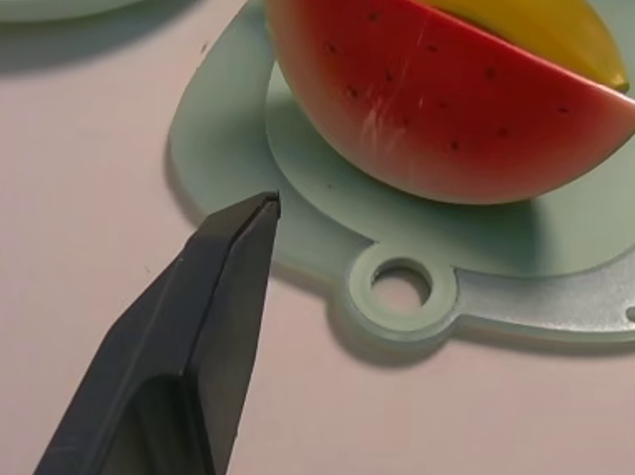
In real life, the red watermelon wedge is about 10.4 cm long.
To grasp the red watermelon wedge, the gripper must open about 5.4 cm.
